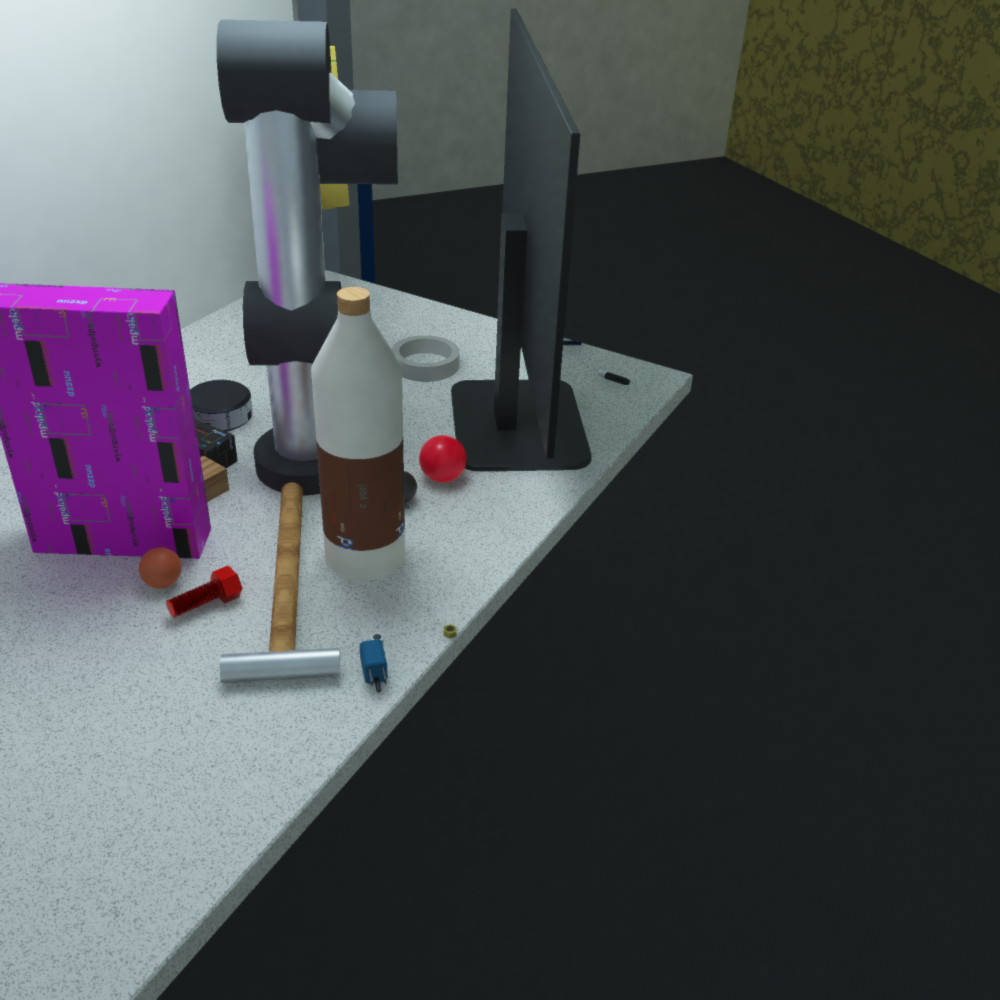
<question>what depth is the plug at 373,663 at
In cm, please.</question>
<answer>98.0 cm</answer>
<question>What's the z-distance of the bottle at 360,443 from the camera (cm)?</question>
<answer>101.8 cm</answer>
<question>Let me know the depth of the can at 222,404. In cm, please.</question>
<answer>133.6 cm</answer>
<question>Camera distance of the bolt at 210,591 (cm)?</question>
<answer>106.3 cm</answer>
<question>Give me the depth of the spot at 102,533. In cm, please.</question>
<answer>111.7 cm</answer>
